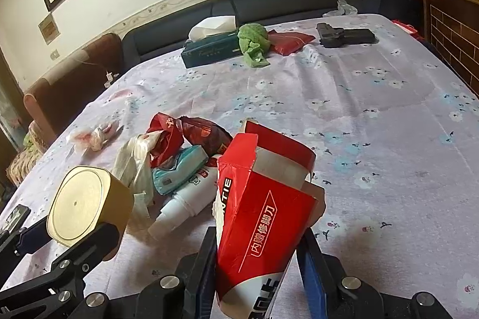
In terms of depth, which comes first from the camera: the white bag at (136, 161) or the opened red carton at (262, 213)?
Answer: opened red carton
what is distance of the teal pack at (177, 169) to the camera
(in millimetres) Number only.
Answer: 215
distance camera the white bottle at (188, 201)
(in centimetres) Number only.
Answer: 21.2
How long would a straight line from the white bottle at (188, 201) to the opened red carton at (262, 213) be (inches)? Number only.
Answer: 5.2
